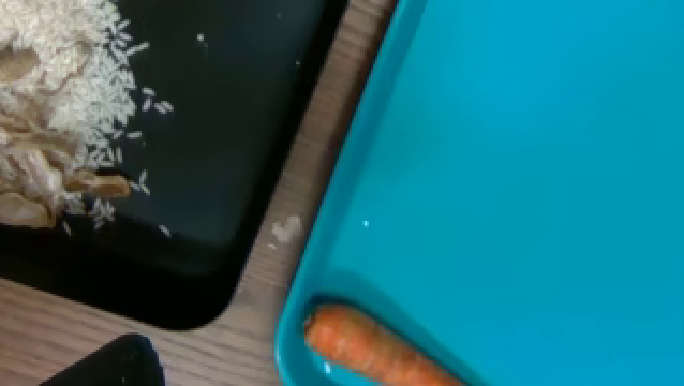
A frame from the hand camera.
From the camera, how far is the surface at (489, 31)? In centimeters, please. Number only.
32.5
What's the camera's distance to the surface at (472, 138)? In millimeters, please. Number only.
339
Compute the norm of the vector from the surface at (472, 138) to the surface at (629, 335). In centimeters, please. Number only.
14.1
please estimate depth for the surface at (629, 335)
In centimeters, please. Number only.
36.8
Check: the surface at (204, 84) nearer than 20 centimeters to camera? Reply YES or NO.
NO
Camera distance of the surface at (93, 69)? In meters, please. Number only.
0.331
